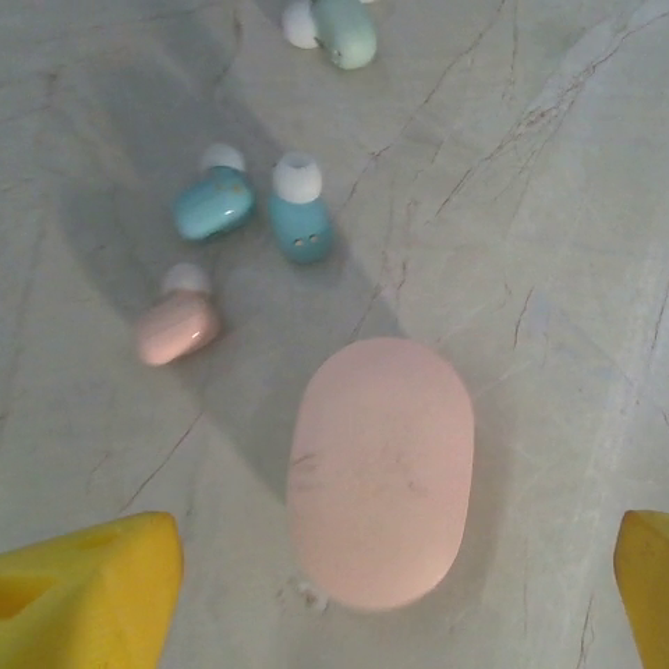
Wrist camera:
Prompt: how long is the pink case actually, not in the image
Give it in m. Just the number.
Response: 0.059

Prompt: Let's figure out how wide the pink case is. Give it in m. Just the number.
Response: 0.040

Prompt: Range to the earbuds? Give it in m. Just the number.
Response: 0.136

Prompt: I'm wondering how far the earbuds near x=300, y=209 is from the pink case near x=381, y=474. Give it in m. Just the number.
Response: 0.067

